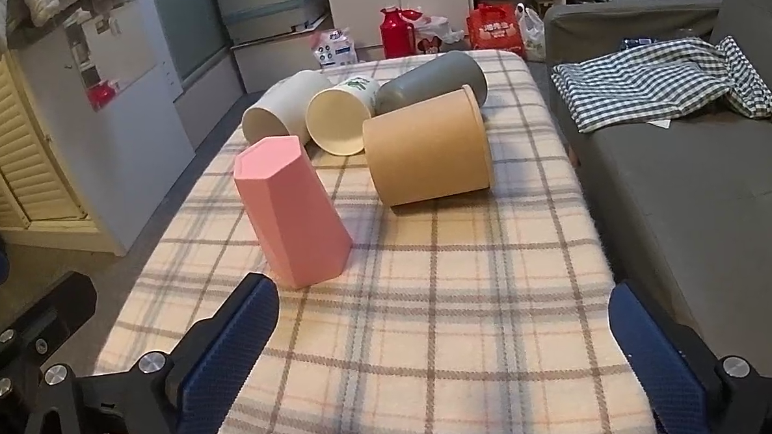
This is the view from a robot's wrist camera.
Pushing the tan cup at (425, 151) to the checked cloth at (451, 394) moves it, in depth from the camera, closer
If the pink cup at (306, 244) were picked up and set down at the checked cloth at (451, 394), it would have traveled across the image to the right.
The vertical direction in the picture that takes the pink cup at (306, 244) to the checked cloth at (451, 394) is down.
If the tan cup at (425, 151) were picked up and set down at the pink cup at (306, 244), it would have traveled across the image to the left.
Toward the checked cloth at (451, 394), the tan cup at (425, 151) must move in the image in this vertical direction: down.
